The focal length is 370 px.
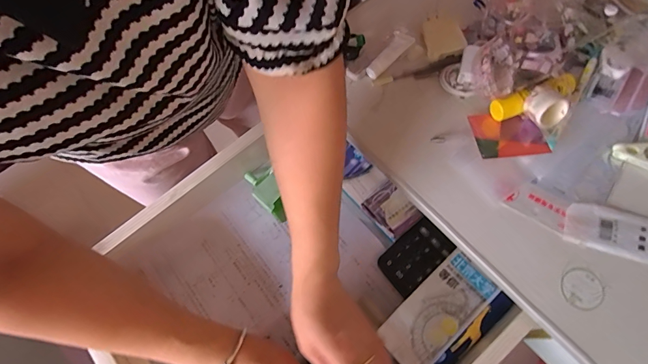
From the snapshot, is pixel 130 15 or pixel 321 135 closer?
pixel 130 15

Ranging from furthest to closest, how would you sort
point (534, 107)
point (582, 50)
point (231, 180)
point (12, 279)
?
point (231, 180) > point (582, 50) > point (534, 107) > point (12, 279)

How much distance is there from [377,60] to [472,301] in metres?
0.33

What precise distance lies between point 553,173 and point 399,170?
170 millimetres

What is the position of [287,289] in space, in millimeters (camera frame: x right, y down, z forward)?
(-52, 155, 522)

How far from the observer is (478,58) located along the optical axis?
0.41 metres

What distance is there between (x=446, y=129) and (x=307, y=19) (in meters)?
0.26

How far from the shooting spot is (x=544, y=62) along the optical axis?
0.39 meters

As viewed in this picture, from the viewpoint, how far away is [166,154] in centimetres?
58.5

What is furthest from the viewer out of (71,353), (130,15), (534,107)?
(71,353)

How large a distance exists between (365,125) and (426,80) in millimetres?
102

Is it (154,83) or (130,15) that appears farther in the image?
(154,83)

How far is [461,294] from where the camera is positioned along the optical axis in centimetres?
44.1

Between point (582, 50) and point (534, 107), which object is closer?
point (534, 107)

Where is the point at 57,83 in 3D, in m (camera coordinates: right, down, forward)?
(-0.154, -0.057, 0.224)

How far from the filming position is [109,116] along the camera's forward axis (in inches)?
10.17

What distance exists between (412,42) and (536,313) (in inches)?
13.90

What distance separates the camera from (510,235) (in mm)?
377

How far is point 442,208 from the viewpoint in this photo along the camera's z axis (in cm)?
39.8

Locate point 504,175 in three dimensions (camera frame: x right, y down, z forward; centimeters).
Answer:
(20.5, -0.7, 40.3)

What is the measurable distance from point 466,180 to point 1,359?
101.4cm

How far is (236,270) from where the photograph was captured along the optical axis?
0.54 m

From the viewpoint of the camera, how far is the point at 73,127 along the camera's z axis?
0.24 metres
